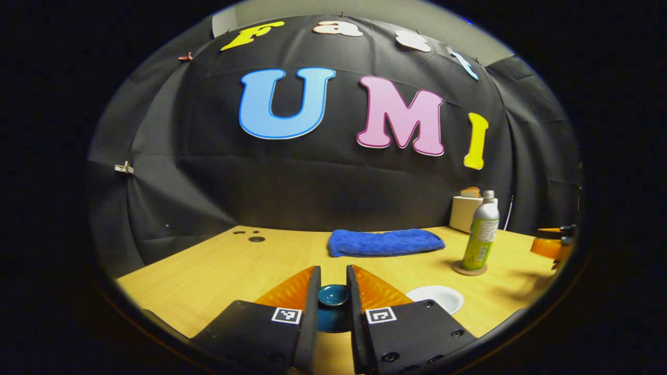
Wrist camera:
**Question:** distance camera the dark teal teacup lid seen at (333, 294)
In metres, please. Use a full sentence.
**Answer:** The dark teal teacup lid seen at (333, 294) is at a depth of 0.09 metres.

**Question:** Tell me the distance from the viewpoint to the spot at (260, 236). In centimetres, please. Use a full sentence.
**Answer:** The spot at (260, 236) lies at roughly 53 centimetres from the camera.

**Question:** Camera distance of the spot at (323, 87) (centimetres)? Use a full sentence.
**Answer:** Looking through the camera, the spot at (323, 87) is about 47 centimetres away.

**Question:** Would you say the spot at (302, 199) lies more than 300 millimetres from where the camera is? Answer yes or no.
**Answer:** Yes.

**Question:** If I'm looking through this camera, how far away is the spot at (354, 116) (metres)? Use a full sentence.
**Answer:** In camera coordinates, the spot at (354, 116) has a depth of 0.51 metres.

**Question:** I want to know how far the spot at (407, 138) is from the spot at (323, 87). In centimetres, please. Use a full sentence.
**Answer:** The real-world distance between the spot at (407, 138) and the spot at (323, 87) is approximately 36 centimetres.

